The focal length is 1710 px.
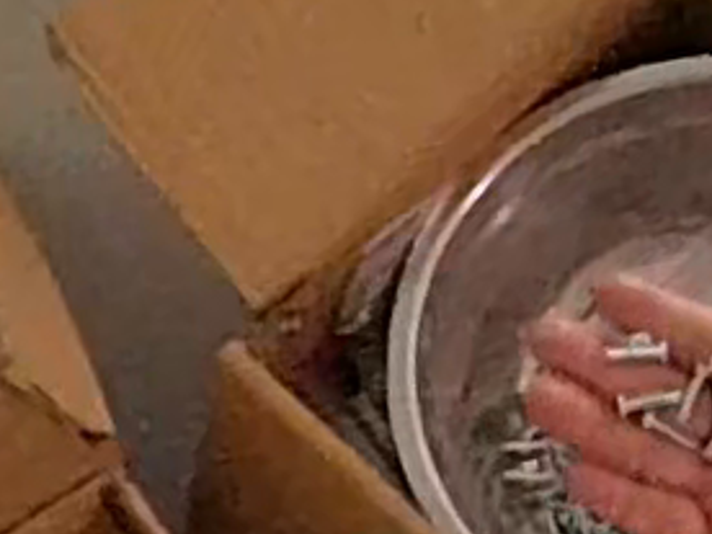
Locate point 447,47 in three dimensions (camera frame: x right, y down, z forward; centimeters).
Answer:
(3.6, -8.5, 66.2)

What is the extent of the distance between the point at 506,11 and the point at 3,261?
0.21 m

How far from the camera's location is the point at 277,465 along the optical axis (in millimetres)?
613

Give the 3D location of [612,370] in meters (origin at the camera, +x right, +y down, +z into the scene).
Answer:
(0.079, 0.032, 0.525)

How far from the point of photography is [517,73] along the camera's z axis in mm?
664

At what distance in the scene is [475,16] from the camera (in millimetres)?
659

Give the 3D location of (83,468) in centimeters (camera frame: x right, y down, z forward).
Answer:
(-9.0, 6.7, 57.7)

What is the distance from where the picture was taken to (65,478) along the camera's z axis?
1.870 ft

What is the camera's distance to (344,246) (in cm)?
65.6

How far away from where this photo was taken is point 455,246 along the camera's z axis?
664 millimetres

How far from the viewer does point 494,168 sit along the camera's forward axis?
0.66m

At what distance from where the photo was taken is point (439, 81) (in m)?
0.66

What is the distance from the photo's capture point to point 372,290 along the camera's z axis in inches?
25.87
